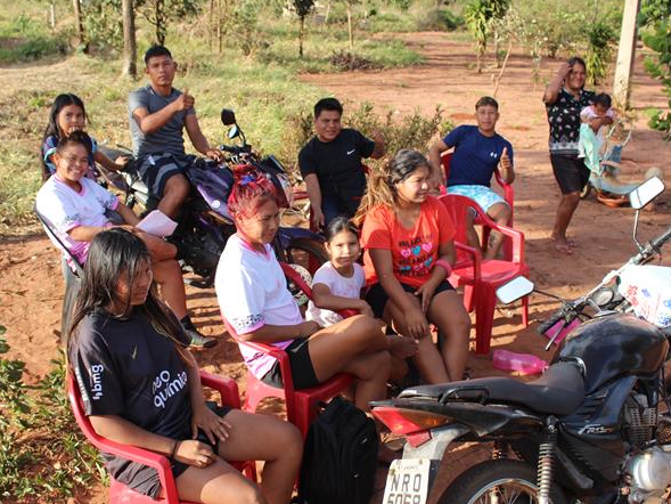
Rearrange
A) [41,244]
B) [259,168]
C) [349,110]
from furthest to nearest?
[349,110] > [41,244] > [259,168]

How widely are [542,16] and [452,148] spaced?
54.5 feet

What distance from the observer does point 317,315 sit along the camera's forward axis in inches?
151

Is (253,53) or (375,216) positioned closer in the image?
(375,216)

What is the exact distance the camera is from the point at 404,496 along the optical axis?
7.55 feet

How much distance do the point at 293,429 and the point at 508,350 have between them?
85.3 inches

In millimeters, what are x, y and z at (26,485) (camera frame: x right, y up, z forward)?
(-1413, -1067, 3202)

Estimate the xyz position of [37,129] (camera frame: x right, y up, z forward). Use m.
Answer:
(-4.40, 1.80, 10.39)

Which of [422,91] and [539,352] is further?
[422,91]

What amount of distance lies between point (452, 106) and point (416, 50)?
11254mm

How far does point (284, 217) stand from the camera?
6.77 meters

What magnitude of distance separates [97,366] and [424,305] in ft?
6.41

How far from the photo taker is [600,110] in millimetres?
6530

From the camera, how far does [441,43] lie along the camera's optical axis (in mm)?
26608

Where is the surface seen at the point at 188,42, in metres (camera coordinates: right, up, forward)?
(-4.00, 5.70, 19.19)

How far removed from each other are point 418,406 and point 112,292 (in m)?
1.16

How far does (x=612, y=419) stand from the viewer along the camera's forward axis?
2.63 m

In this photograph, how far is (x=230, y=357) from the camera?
4487mm

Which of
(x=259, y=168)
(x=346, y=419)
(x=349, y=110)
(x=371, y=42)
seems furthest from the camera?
(x=371, y=42)

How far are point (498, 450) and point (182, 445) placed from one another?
46.2 inches

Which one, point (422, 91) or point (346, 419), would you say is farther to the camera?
point (422, 91)

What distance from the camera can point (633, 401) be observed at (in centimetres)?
283

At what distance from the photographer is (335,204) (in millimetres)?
5269
